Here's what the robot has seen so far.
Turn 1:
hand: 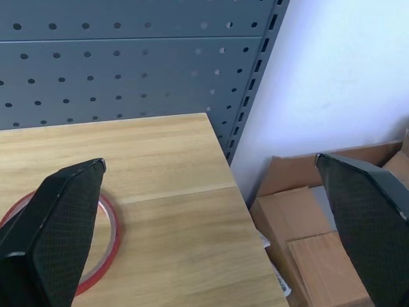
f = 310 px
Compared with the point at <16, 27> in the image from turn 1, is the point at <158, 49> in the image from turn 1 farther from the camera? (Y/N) Y.
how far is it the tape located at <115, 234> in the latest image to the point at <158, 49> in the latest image 0.158 metres.
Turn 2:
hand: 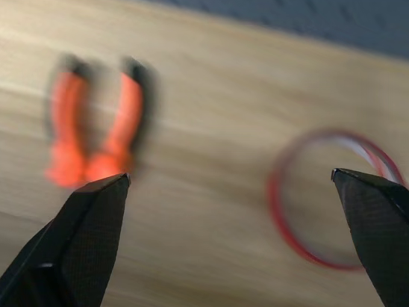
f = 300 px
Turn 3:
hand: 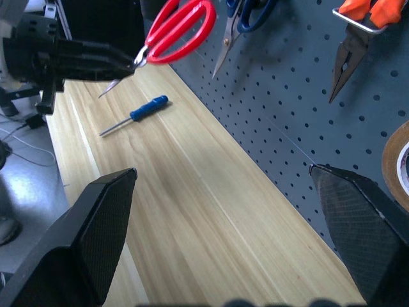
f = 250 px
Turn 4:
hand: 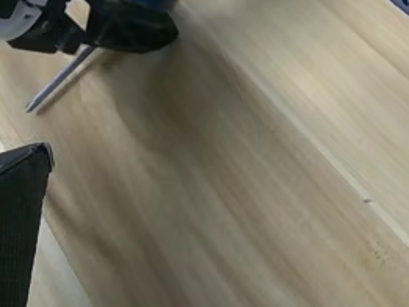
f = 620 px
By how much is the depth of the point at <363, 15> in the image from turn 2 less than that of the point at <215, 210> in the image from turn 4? 0.120 metres.
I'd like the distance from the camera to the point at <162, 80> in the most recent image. 0.369 metres.
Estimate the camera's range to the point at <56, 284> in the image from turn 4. 0.314 metres.
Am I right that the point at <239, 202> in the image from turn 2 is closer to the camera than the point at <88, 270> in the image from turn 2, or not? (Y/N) N.
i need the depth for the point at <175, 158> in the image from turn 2 0.198 metres.
